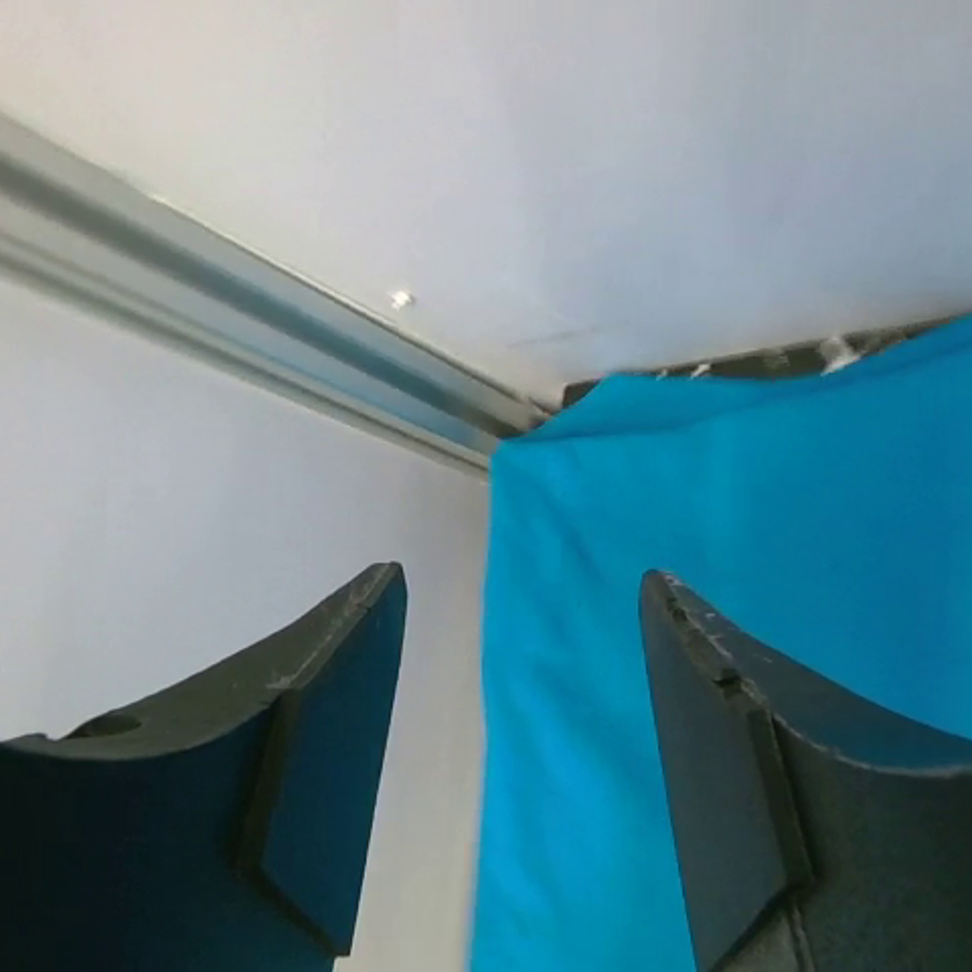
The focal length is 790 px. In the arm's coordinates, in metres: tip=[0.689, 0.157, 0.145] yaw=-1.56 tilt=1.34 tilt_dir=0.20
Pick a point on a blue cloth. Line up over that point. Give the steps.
Blue cloth: pixel (936, 521)
Going straight down, the gripper lands at: (752, 677)
Error right in the image ~ 0.055 m
Error up in the image ~ 0.035 m
Image right, in the arm's axes = (cos(yaw), sin(yaw)) = (cos(-1.56), sin(-1.56)) = (0.011, -1.000)
Image up, in the arm's axes = (-sin(yaw), cos(yaw)) = (1.000, 0.011)
Move = error right * image right + error up * image up = 0.055 * (0.011, -1.000) + 0.035 * (1.000, 0.011) = (0.036, -0.055) m
Target = tip + move = (0.689, 0.157) + (0.036, -0.055) = (0.725, 0.102) m
Distance to move = sqrt(0.036**2 + (-0.055)**2) = 0.066 m
Lined up before the move (within 0.02 m)? 0.066 >= 0.02, so no
